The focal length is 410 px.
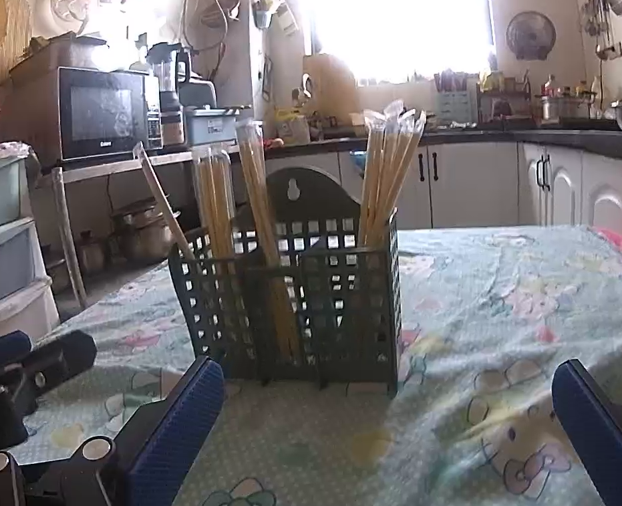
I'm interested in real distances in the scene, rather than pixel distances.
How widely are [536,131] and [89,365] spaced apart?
1444 millimetres

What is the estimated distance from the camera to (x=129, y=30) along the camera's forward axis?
1.554 meters

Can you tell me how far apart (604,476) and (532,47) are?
247.7 cm

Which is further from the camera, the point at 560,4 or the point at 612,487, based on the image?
the point at 560,4

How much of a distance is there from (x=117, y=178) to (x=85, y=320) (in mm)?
1250

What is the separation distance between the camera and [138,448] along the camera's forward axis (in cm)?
7.5

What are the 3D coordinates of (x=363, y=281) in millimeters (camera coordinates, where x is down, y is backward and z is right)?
(20, -278, 36)

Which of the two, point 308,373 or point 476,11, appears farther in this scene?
point 476,11

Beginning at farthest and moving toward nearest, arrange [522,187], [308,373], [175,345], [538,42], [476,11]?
[476,11], [538,42], [522,187], [175,345], [308,373]

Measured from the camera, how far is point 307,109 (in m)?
2.262

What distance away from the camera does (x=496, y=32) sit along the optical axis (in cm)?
194.2

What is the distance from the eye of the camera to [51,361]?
0.470ft

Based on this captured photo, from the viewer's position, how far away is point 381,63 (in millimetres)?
2292

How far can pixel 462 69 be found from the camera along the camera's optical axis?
213.7 cm

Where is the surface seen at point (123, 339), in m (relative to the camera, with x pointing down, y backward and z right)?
(0.097, -0.431, -0.219)

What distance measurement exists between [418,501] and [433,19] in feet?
8.463

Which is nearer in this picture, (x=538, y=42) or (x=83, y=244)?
(x=83, y=244)

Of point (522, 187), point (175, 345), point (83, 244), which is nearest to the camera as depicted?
point (175, 345)

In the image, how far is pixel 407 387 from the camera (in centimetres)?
27.7

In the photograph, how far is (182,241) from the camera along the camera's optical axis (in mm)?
320

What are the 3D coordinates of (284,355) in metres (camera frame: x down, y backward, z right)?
(0.080, -0.317, -0.022)

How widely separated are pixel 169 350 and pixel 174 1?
6.904ft

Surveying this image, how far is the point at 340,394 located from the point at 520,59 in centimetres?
233.2
